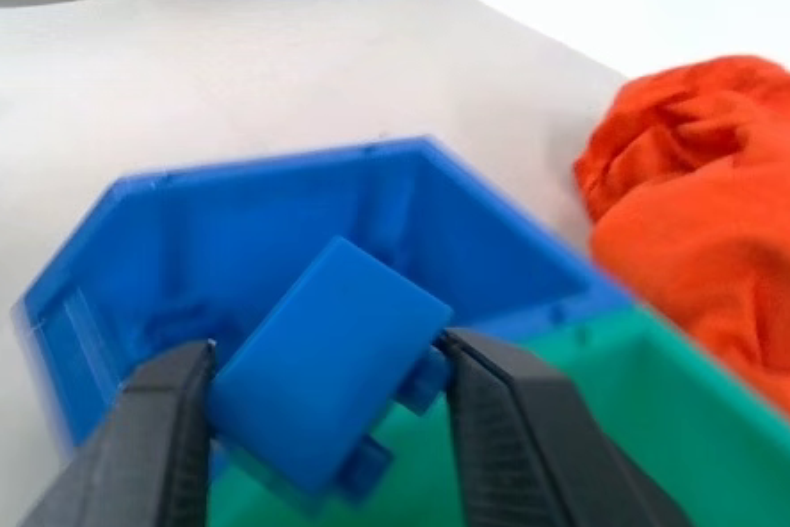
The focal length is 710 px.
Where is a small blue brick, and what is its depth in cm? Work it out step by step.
Location: (331, 362)
Edge pixels: (270, 467), (398, 275)
Size in the image = √((398 - 270)² + (467 - 275)²) = 231 px
Physical size ≈ 3.2 cm
Depth = focal length · physical size / size in the image = 710 · 3.2 / 231 = 9.8 cm
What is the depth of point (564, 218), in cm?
47.0
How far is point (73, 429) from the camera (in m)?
0.221
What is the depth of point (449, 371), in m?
0.096
